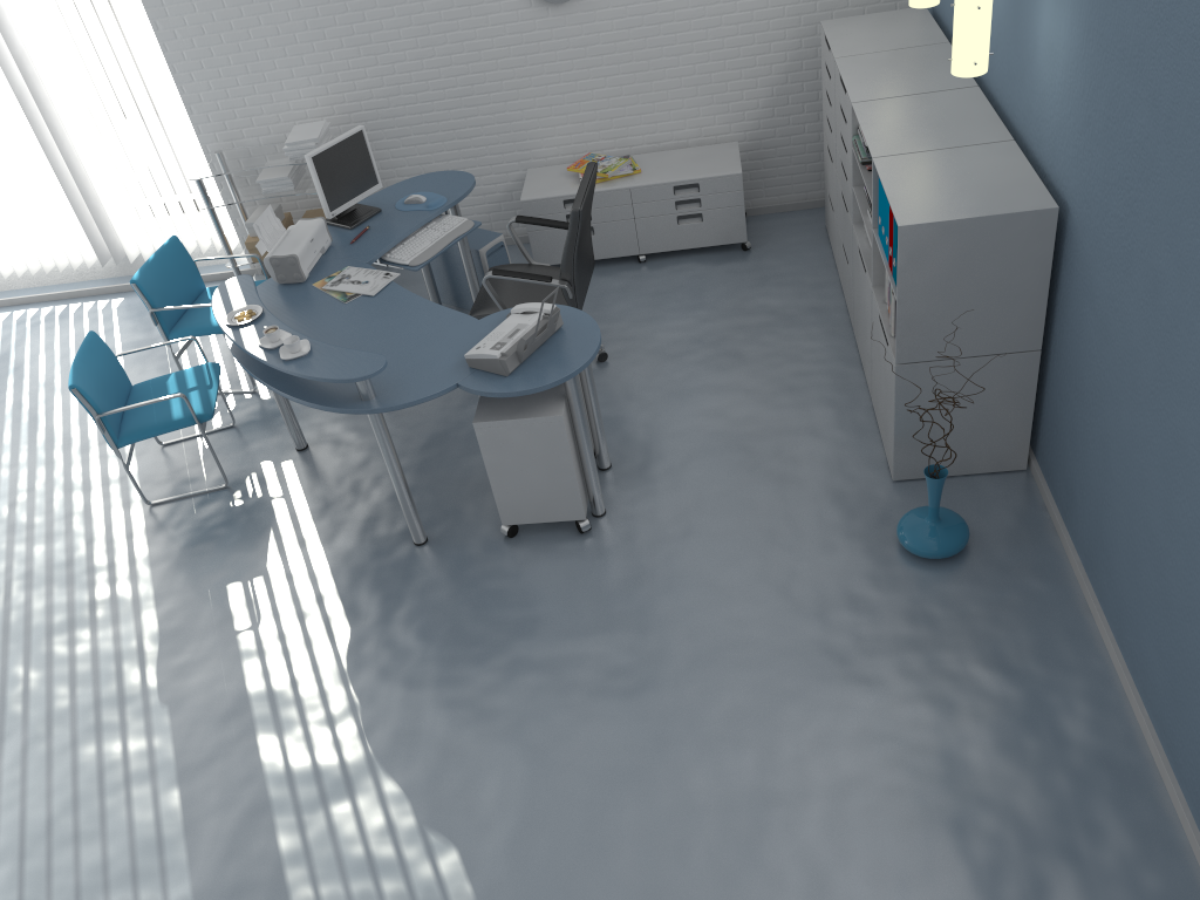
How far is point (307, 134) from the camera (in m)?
5.835
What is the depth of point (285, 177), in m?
6.006
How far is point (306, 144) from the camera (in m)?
5.866
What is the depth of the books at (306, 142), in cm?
585.8
